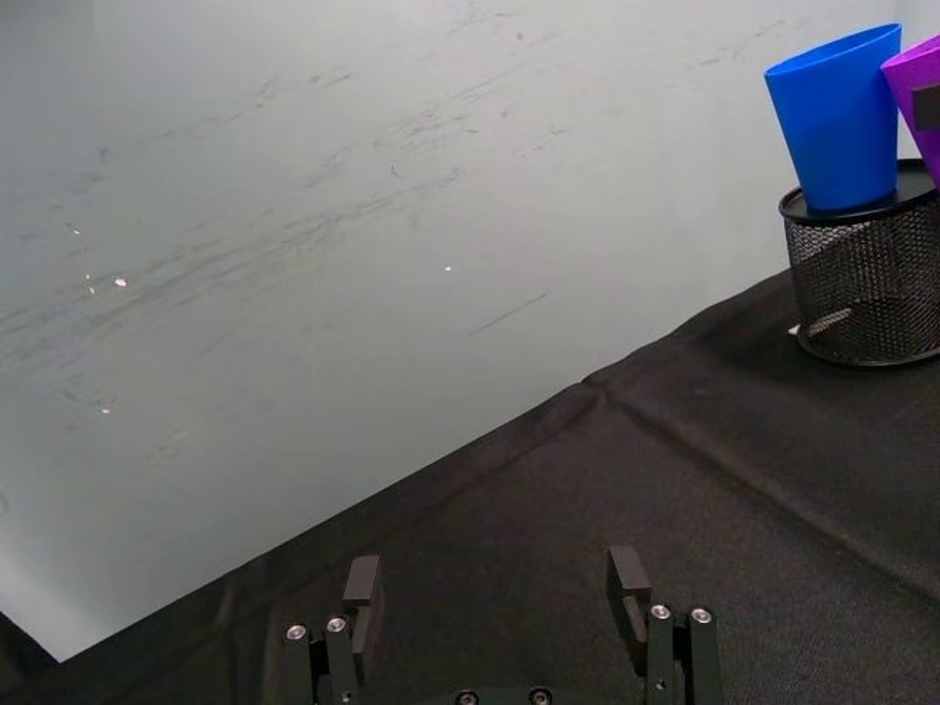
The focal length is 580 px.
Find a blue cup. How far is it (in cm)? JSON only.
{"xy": [830, 94], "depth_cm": 28.9}
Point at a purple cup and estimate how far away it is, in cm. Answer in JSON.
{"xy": [908, 72], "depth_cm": 26.6}
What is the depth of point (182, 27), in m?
0.541
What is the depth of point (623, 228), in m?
0.767
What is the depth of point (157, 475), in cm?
65.1
